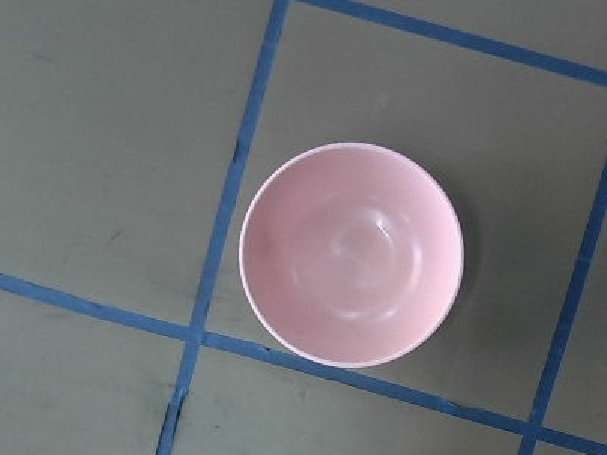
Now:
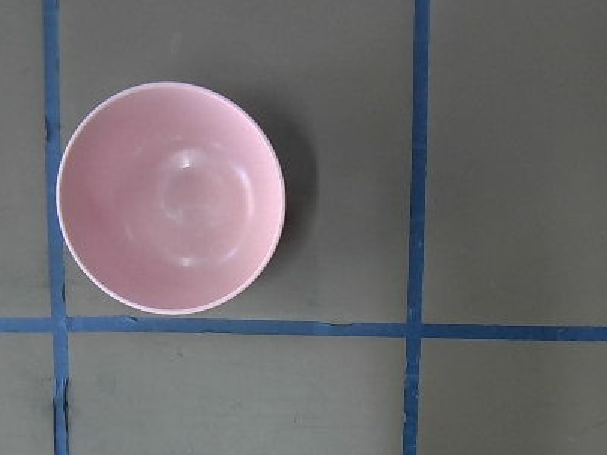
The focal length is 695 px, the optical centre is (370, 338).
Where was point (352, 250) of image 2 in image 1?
[494, 339]
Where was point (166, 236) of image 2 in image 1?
[322, 281]
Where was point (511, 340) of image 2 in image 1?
out of view
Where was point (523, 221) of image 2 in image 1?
out of view
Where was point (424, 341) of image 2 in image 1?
[540, 444]
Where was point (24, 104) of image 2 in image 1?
[222, 122]
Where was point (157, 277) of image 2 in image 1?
[306, 319]
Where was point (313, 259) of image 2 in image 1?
[455, 338]
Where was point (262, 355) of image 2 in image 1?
[380, 416]
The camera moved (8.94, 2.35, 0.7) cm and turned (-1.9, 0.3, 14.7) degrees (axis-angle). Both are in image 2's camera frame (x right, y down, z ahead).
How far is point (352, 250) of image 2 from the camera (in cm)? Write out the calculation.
In image 1: (494, 339)
Lens distortion: small
With the camera's turn undone = (494, 339) rotated by (1.9, -0.3, -14.7) degrees = (484, 285)
Disparity in x = 484 - 352 = 132 px
Pixels from centre = 484 - 370 = 114 px
Depth = (focal length × move right - pixels from centre × move ahead) / disparity = (695 × 8.94 - 114 × 0.7) / 132 = (6213.3 - 79.8) / 132 = 6133.5 / 132 = 46.5 cm
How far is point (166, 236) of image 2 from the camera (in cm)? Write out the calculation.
In image 1: (322, 281)
Lens distortion: small
With the camera's turn undone = (322, 281) rotated by (1.9, -0.3, -14.7) degrees = (302, 273)
Disparity in x = 302 - 166 = 136 px
Pixels from centre = 302 - 370 = -68 px
Depth = (focal length × move right - pixels from centre × move ahead) / disparity = (695 × 8.94 - (-68) × 0.7) / 136 = (6213.3 - (-47.6)) / 136 = 6260.9 / 136 = 46.0 cm
